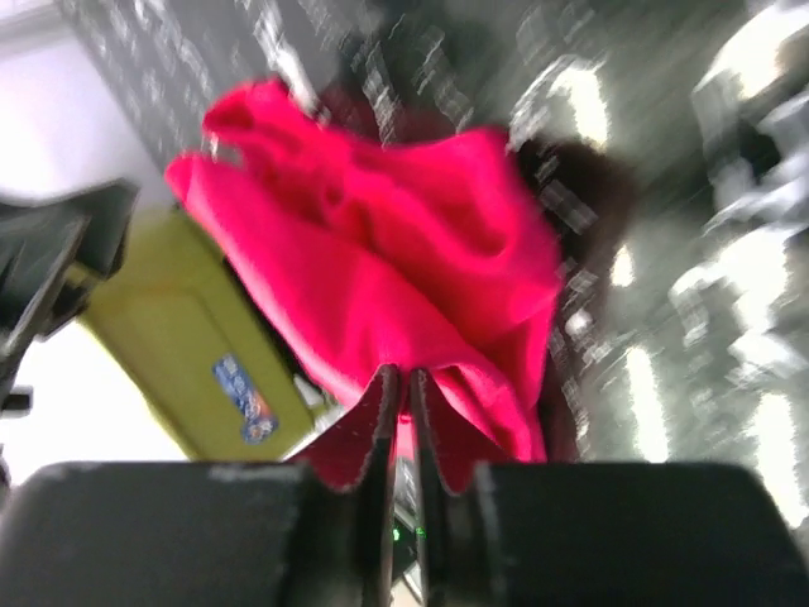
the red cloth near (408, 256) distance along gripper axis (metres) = 0.049
